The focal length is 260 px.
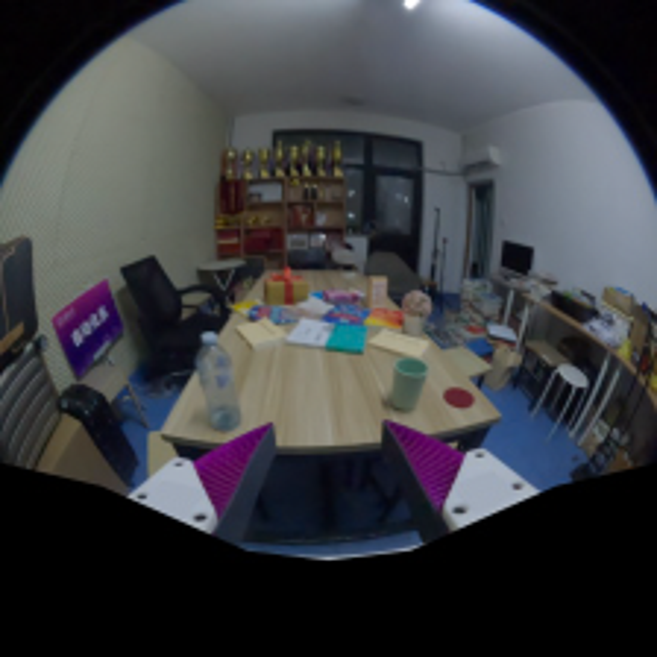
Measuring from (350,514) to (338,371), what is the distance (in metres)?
0.762

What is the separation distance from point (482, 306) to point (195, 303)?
282.1cm

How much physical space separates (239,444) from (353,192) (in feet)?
12.965

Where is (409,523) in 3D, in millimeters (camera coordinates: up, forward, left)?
(-901, 866, -362)

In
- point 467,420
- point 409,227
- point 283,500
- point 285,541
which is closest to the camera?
point 467,420

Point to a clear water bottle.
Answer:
[218,376]

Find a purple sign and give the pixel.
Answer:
(86, 327)

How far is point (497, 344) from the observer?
1.985 meters

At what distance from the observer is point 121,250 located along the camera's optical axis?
1.336 metres

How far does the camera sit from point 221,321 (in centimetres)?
182.7

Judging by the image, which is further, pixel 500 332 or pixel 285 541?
pixel 500 332

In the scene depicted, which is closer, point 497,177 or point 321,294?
point 321,294

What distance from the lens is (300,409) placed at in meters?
0.580

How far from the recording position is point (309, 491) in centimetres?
106.2

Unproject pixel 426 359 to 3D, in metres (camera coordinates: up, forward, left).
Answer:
(-0.108, 0.814, -0.324)

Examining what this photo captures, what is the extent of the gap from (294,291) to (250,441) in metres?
1.144

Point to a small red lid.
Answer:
[459,397]

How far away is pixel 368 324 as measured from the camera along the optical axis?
1.047m

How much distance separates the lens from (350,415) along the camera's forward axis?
567 millimetres

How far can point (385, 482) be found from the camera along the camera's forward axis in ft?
3.490

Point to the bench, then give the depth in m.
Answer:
[309,397], 0.624 m
